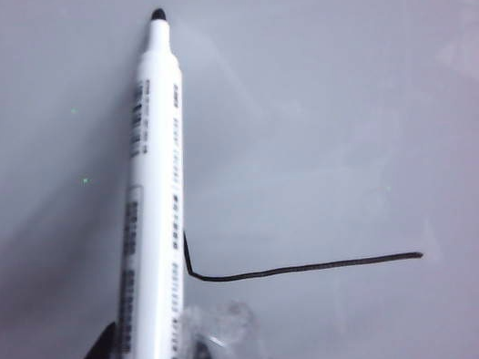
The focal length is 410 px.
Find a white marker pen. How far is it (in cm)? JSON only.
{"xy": [152, 268], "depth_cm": 9.1}
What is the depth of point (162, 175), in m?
0.10
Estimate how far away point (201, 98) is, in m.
0.15
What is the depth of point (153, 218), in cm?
9.6
